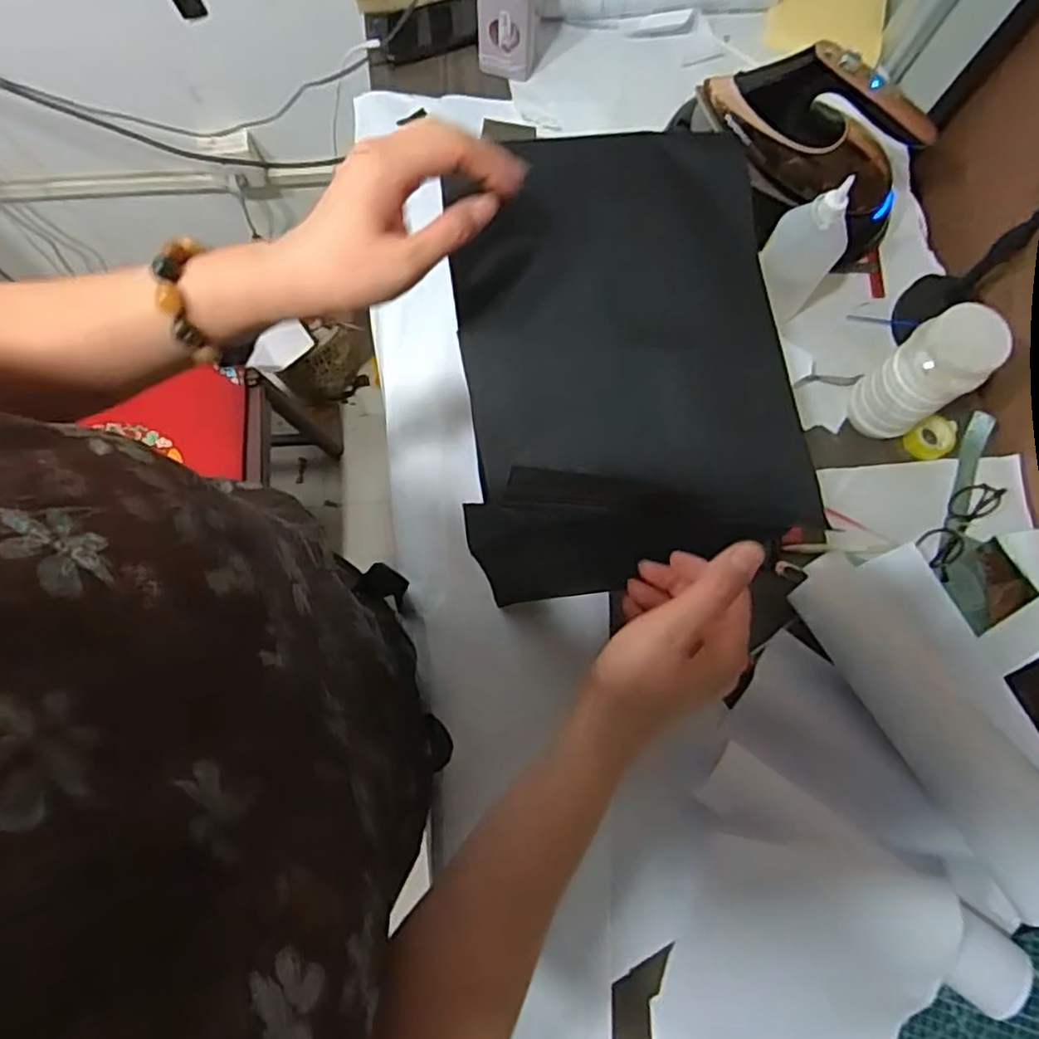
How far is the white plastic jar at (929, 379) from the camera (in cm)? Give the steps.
Endpoints: (848, 421), (1006, 320)
True size: about 20.1 cm
Size in the image = sqrt((1006 - 848)^2 + (421 - 320)^2) = 188 px
Focal length: about 660 px
Depth = focal length * true size / size in the image = 660 * 20.1 / 188 = 70.6 cm
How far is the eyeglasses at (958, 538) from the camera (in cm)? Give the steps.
Endpoints: (1003, 488), (938, 578)
True size: about 12.6 cm
Size in the image = sqrt((1003 - 938)^2 + (578 - 488)^2) = 111 px
Depth = focal length * true size / size in the image = 660 * 12.6 / 111 = 74.9 cm
